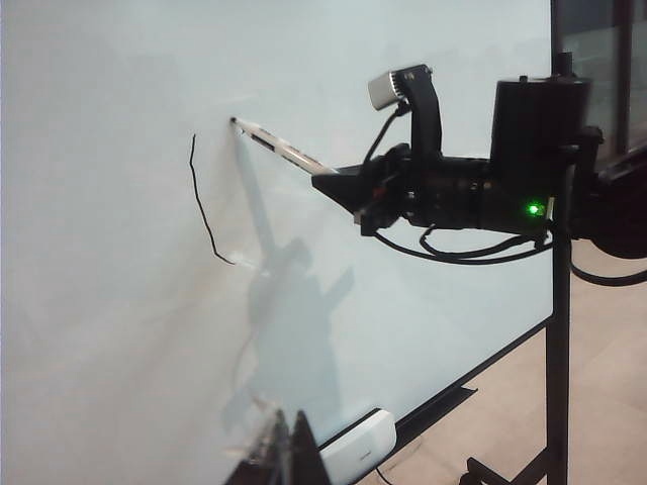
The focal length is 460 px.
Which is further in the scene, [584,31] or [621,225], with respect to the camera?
[584,31]

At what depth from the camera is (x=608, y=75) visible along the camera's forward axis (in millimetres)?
3816

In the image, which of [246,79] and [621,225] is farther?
[246,79]

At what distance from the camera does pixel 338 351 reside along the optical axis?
0.597m

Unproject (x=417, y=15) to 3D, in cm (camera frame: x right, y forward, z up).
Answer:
(10.5, 57.0, 28.2)

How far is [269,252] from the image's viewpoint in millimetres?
511

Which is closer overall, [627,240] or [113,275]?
[627,240]

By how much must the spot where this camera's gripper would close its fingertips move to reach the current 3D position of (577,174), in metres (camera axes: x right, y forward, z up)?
(0.174, 0.216, 0.085)

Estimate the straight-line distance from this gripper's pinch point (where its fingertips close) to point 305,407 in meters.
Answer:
0.517

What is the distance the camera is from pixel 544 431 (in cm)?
150.3

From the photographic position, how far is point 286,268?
0.528 metres

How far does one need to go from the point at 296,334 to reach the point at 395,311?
0.533ft

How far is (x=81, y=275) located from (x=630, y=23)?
477.9 centimetres

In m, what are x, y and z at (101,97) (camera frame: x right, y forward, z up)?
(-0.195, 0.390, 0.124)

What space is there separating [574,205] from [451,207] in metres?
0.084

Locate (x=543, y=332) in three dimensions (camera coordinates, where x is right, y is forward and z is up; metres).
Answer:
(0.922, 2.015, -0.390)

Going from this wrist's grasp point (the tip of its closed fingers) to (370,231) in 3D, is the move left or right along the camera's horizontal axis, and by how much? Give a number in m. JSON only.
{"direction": "right", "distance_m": 0.038}

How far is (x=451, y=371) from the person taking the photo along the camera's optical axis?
29.38 inches

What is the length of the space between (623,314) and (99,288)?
2.238 m

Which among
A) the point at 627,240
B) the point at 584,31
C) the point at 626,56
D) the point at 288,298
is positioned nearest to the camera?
the point at 627,240

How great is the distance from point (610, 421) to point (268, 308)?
4.794ft

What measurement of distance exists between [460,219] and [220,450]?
37.8 centimetres

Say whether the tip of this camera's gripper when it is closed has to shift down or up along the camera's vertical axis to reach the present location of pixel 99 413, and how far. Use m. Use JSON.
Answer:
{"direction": "down", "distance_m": 0.124}

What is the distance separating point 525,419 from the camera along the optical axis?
156.6 cm

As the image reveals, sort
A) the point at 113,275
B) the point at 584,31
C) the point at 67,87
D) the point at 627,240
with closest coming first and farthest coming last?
1. the point at 627,240
2. the point at 67,87
3. the point at 113,275
4. the point at 584,31

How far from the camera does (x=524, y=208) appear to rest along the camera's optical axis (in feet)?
1.082

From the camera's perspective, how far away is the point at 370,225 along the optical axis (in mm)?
341
